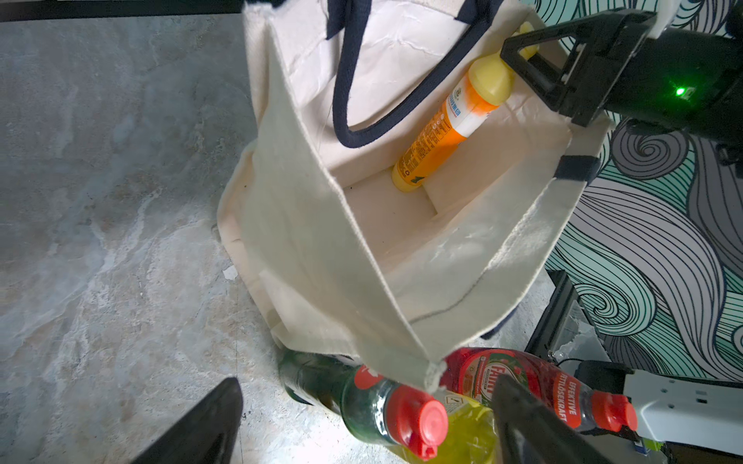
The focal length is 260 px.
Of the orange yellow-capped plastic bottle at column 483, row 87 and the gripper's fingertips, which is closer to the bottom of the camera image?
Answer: the gripper's fingertips
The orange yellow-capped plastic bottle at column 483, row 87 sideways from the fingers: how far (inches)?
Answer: right: 5.0 inches
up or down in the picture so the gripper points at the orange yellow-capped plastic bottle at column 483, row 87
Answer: up
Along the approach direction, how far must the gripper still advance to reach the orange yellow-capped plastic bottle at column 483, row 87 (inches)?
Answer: 10.0 inches
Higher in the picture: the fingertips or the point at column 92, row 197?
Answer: the point at column 92, row 197
